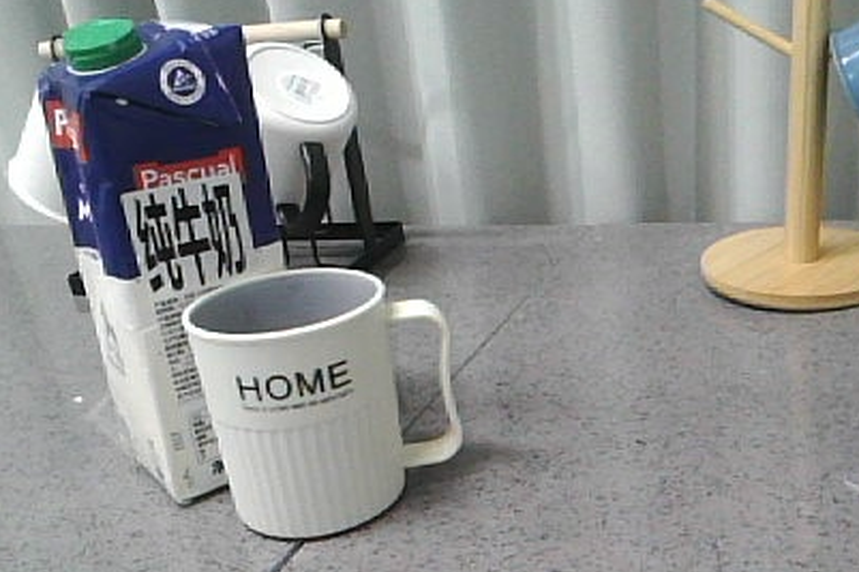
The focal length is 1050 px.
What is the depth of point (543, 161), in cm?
86.9
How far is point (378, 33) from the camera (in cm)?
85.2
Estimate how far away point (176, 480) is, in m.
0.48
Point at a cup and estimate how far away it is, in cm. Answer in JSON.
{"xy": [290, 345], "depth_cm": 41.2}
